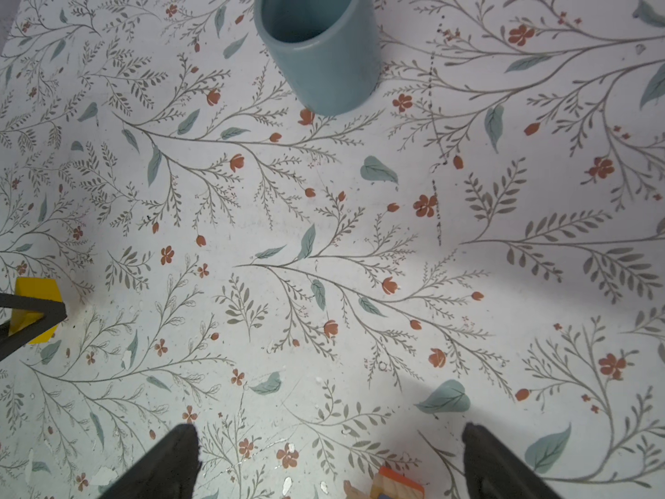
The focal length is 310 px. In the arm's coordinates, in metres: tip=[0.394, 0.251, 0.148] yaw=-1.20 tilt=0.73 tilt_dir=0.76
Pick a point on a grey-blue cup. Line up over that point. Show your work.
Grey-blue cup: at (320, 37)
Where the gripper would land: (388, 381)
Gap right in the image ≈ -0.020 m
Gap up in the image ≈ 0.192 m
Image right, in the arm's axes = (cos(yaw), sin(yaw)) = (cos(-1.20), sin(-1.20)) = (0.362, -0.932)
Image up, in the arm's axes = (-sin(yaw), cos(yaw)) = (0.932, 0.362)
Move = gap right * image right + gap up * image up = -0.020 * (0.362, -0.932) + 0.192 * (0.932, 0.362) = (0.172, 0.088) m
Goal = tip + move = (0.394, 0.251) + (0.172, 0.088) = (0.566, 0.339) m
Length of the move = sqrt(0.172^2 + 0.088^2) = 0.193 m
Already lined up (within 0.02 m)? 0.193 >= 0.02, so no
